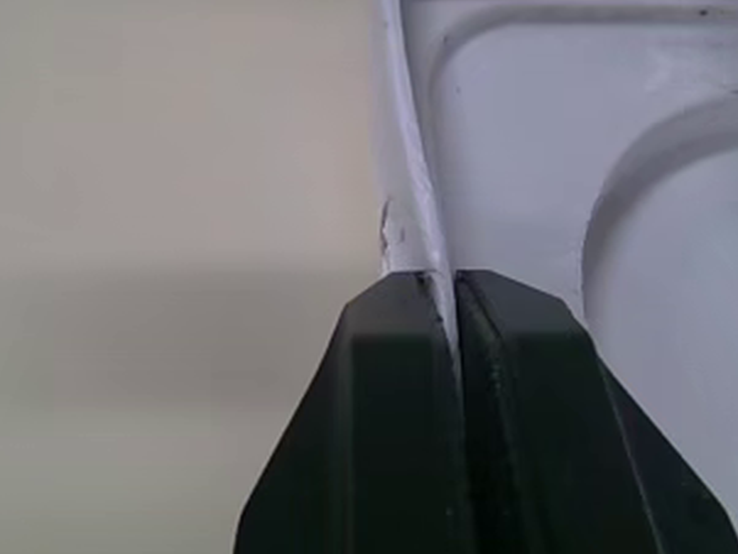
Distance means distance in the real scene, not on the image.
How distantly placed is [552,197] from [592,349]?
38mm

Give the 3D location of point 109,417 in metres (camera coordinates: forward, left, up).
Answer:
(0.109, 0.029, -0.016)

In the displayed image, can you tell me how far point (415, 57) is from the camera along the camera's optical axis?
4.53 inches

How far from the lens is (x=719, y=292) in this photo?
0.11 metres

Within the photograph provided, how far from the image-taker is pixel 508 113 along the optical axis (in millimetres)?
114

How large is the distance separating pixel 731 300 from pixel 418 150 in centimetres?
4.1

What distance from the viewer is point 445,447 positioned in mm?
67

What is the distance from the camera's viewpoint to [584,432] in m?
0.07

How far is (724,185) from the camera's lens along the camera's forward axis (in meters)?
0.12

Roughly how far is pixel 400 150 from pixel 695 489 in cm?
5.2

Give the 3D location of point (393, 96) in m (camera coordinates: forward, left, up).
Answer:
(0.111, -0.003, 0.021)

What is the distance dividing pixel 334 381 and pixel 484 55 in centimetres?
5.6

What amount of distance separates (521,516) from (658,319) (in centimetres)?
5.5

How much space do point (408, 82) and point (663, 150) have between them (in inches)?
1.28

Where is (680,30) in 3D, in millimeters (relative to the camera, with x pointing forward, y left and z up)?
(123, -40, 32)

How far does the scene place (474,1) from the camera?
0.12 m

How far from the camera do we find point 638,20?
0.12m

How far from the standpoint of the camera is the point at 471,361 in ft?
0.26
